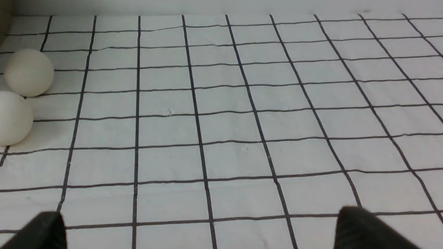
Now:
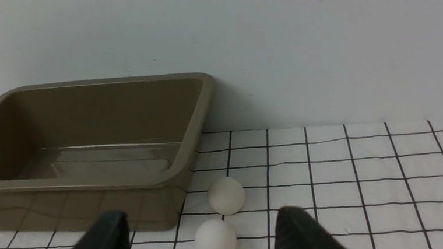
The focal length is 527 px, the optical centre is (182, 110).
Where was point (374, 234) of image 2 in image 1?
[200, 115]
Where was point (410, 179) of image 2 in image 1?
[245, 65]
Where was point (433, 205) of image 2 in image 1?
[266, 88]
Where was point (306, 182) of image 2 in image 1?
[133, 66]
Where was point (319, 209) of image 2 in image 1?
[143, 91]
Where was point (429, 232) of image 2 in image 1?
[259, 112]
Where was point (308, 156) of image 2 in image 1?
[138, 42]
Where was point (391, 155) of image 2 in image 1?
[229, 43]
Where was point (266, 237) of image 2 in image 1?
[74, 119]
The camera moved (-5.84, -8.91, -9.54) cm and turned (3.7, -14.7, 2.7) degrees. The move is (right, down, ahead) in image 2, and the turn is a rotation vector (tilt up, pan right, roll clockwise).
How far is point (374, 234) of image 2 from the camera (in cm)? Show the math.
In image 1: (200, 115)
Lens distortion: small
With the camera's turn undone = (200, 115) rotated by (-3.7, 14.7, -2.7) degrees = (341, 146)
Parallax in y = 146 - 234 = -88 px
Pixels from centre = 146 - 110 = 36 px
Depth = (focal length * move down - pixels from centre * move ahead) / parallax = (527 * (-8.91) - 36 * (-9.54)) / (-88) = (-4695.57 - (-343.44)) / (-88) = -4352.13 / (-88) = 49.5 cm
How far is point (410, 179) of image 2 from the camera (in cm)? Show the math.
In image 1: (245, 65)
Lens distortion: small
With the camera's turn undone = (245, 65) rotated by (-3.7, 14.7, -2.7) degrees = (388, 91)
Parallax in y = 91 - 179 = -88 px
Pixels from centre = 91 - 110 = -19 px
Depth = (focal length * move down - pixels from centre * move ahead) / parallax = (527 * (-8.91) - (-19) * (-9.54)) / (-88) = (-4695.57 - 181.26) / (-88) = -4876.83 / (-88) = 55.4 cm
